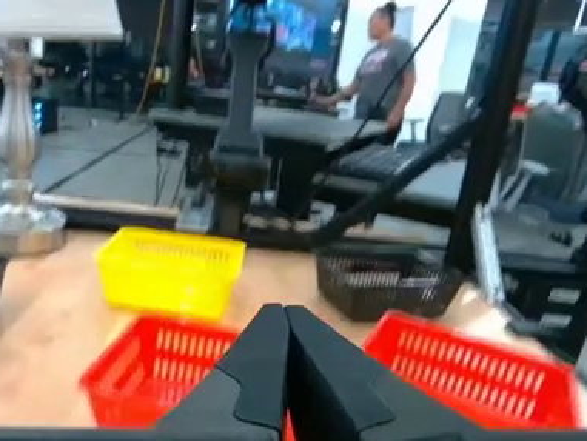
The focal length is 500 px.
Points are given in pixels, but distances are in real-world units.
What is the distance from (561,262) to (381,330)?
543mm

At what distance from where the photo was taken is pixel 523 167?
11.591ft

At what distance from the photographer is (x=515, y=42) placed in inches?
28.24

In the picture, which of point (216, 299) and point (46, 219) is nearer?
point (216, 299)

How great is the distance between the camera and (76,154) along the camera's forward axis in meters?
4.743

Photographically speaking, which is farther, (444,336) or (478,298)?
(478,298)

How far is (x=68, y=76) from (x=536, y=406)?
6227 mm

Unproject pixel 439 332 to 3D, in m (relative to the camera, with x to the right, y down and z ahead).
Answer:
(0.127, 0.099, 0.452)

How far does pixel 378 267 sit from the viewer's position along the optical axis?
2.413 feet

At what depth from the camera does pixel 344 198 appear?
1.032 metres

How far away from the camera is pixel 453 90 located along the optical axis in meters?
5.310

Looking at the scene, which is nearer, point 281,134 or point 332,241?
point 332,241

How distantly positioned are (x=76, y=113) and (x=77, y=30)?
6.010 metres

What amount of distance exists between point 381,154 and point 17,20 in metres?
0.902

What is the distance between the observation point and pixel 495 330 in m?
0.605

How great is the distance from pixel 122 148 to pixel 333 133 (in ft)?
15.366

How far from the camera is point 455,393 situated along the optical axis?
1.469 ft

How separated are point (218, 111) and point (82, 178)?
3213mm

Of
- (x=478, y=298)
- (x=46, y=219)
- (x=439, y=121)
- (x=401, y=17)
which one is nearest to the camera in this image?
(x=46, y=219)

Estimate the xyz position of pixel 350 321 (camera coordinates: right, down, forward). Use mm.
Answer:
(63, 114, 567)

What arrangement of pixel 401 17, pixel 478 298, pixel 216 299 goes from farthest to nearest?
pixel 401 17
pixel 478 298
pixel 216 299

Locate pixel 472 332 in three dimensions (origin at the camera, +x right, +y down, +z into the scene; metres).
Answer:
(0.202, 0.128, 0.590)

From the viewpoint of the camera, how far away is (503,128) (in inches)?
29.56
